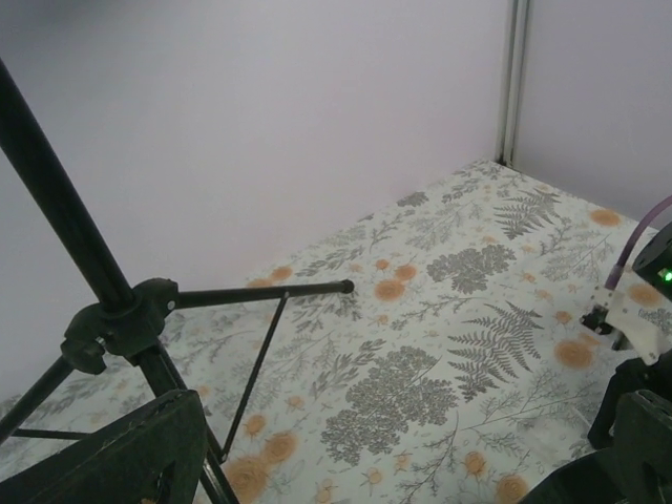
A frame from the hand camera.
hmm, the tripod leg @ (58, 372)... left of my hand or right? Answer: Left
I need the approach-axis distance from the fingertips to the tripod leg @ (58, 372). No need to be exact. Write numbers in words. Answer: Seventeen centimetres
